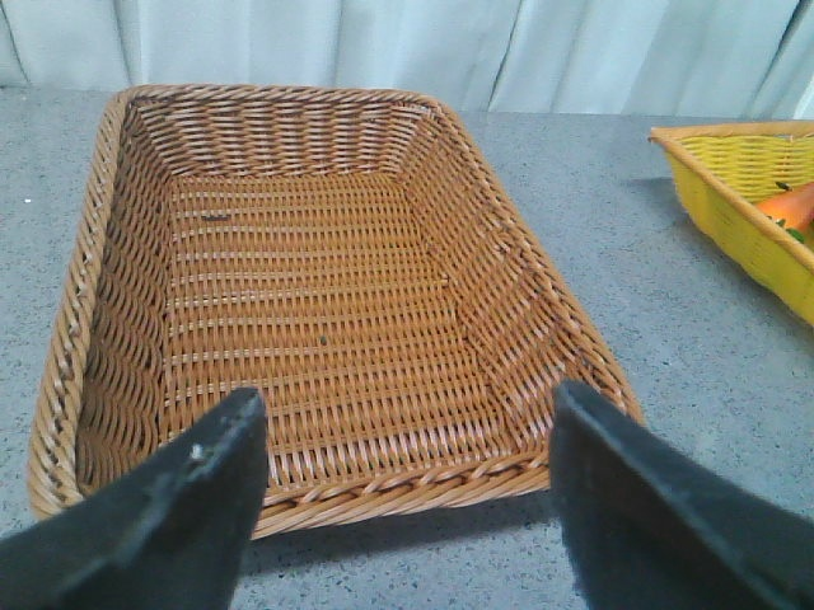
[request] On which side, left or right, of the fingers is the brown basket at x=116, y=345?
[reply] left
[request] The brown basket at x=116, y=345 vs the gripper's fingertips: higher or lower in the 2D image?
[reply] higher
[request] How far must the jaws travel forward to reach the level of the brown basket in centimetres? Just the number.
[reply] 16.3
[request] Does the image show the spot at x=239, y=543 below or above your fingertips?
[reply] below
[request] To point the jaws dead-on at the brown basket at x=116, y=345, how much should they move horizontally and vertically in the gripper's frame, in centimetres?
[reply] 13.0 left, 5.6 down
